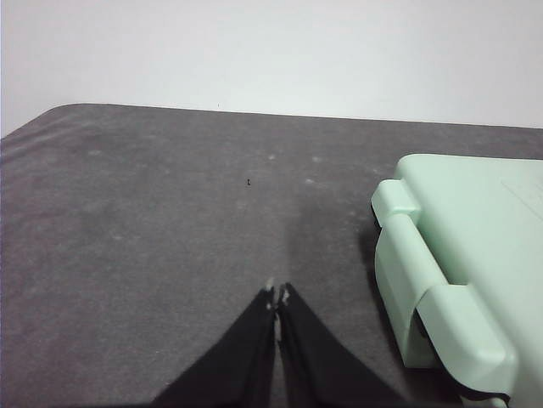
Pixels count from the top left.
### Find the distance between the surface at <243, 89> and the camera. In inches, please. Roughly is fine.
27in

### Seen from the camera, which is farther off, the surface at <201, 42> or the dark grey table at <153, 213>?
the surface at <201, 42>

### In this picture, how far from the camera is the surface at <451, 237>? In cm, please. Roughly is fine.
24cm

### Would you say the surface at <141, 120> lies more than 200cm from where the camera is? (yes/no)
no

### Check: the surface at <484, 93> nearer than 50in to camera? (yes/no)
yes

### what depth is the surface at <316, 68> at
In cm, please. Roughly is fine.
67cm

